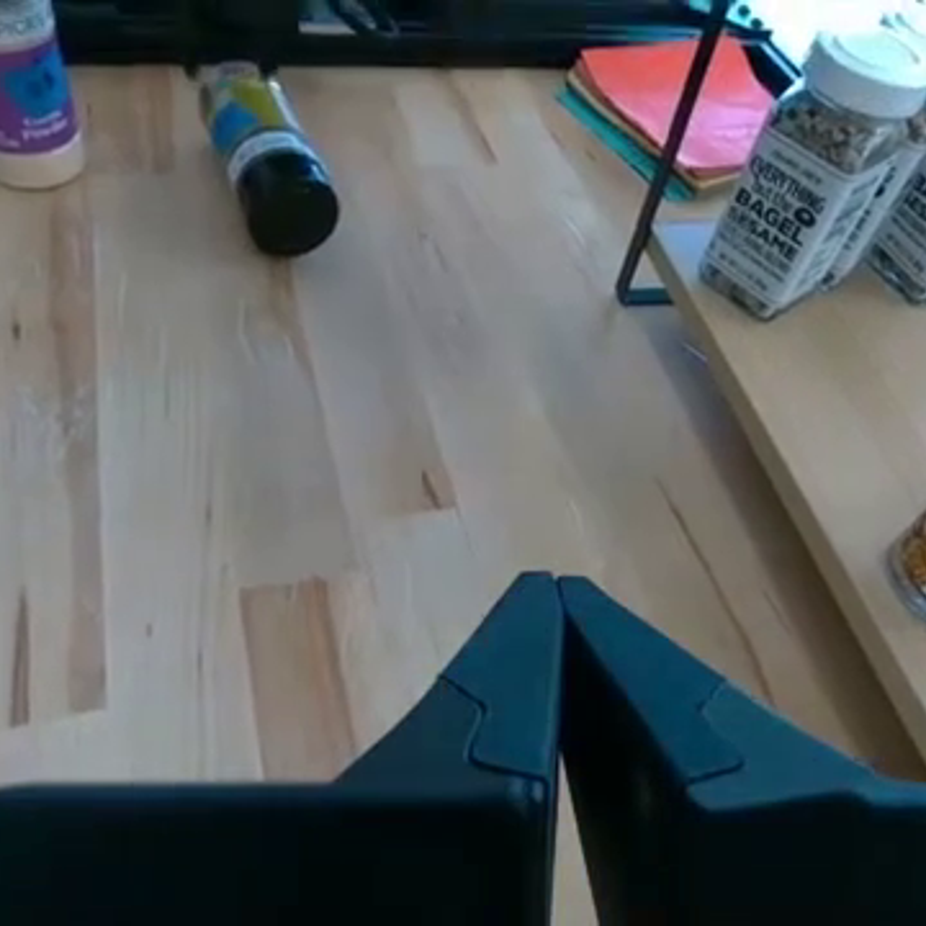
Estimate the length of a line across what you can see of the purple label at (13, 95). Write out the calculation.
Real size ≈ 4.4 cm
Edges: (5, 52), (25, 153)
Size in pixels = √((25 − 5)² + (153 − 52)²) = 103 px
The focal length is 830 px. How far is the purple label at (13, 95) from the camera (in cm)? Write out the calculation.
Distance = focal length × real size / size in pixels = 830 × 4.4 / 103 = 35.5 cm
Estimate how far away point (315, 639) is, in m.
0.286
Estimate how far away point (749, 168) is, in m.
0.326
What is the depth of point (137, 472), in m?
0.315
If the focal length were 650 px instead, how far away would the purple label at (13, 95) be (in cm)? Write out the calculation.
Distance = focal length × real size / size in pixels = 650 × 4.4 / 103 = 27.8 cm
